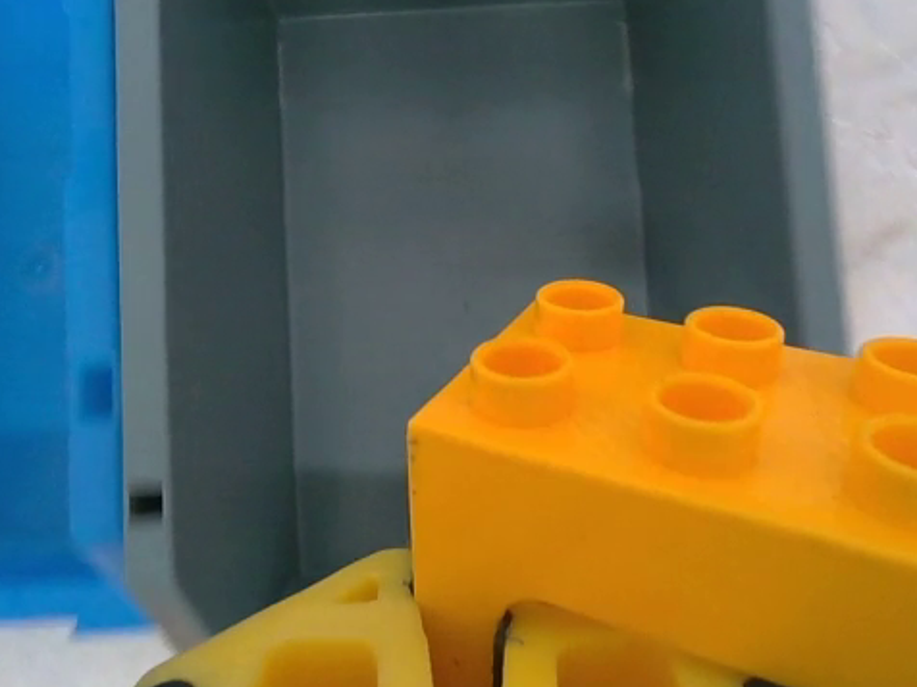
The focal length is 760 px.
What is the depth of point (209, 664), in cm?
6.5
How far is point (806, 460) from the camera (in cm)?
6.5
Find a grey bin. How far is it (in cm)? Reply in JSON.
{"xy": [430, 85], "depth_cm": 27.3}
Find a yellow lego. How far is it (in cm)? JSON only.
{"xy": [840, 528], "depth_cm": 5.6}
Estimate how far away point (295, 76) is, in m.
0.273
